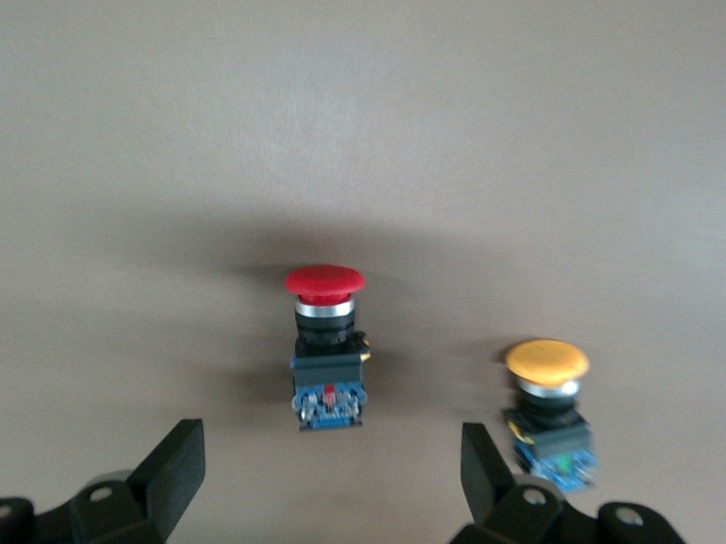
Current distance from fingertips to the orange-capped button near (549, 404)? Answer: 125 mm
